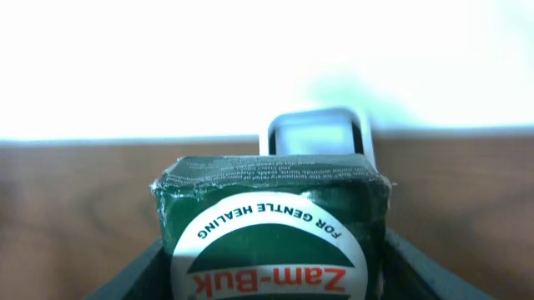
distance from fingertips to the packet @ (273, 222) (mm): 34
